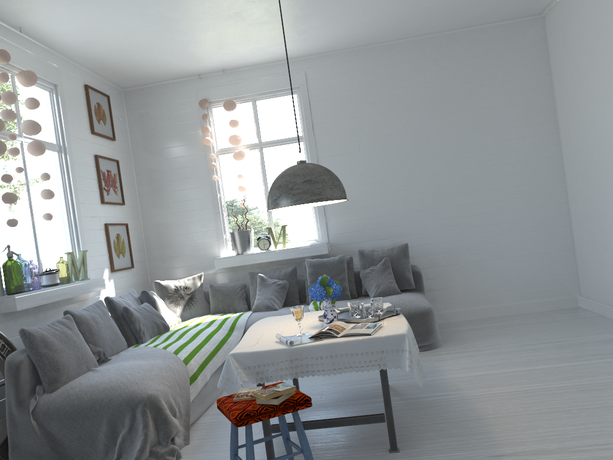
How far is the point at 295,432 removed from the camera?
3.78 metres

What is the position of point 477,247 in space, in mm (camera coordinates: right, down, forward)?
(2192, 95, 6807)

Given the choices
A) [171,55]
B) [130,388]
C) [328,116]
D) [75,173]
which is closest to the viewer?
[130,388]

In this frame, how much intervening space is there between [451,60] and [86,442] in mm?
5890

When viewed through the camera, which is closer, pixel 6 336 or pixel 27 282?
pixel 6 336

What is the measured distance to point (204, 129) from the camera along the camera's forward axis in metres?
7.03

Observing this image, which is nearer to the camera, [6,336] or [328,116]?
[6,336]

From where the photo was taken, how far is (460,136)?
6.79 meters

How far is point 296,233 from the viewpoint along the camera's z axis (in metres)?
7.13

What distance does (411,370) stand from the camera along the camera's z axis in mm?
3040

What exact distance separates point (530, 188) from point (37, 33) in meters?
5.83

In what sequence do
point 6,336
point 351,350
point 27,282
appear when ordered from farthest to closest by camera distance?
point 27,282
point 6,336
point 351,350

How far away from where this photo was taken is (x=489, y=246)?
6789mm

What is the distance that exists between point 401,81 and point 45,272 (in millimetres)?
4746

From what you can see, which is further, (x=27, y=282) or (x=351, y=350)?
(x=27, y=282)

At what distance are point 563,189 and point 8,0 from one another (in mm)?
6297

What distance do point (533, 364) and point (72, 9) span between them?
515 cm

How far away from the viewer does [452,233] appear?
269 inches

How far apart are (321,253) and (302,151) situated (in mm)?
1417

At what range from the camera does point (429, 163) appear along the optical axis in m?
6.84

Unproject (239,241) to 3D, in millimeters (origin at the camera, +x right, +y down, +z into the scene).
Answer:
(-873, 26, 6883)

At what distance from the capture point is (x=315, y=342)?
130 inches

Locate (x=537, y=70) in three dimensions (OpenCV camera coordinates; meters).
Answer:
(2.90, -2.12, 6.66)
